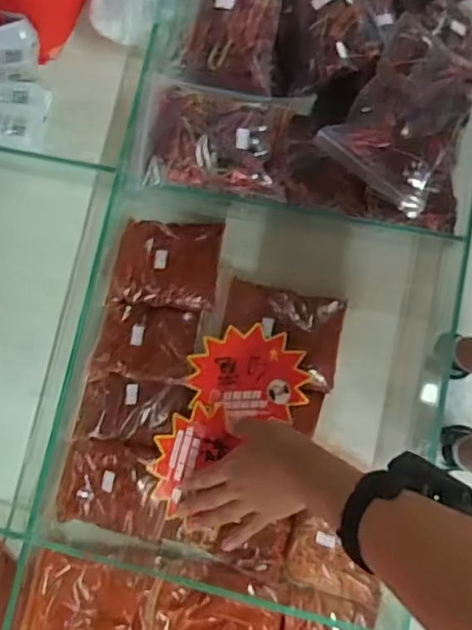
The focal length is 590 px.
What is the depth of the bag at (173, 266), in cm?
70.4
